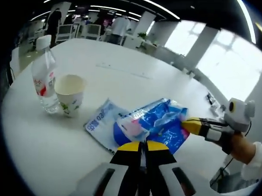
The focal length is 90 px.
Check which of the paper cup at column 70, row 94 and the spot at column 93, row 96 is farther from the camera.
The spot at column 93, row 96
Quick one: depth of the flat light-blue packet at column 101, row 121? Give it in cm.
20.2cm
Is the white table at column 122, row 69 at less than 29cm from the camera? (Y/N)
N
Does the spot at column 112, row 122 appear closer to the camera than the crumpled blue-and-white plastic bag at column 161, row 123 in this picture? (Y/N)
N
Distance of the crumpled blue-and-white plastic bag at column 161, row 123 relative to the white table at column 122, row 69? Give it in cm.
37.9cm
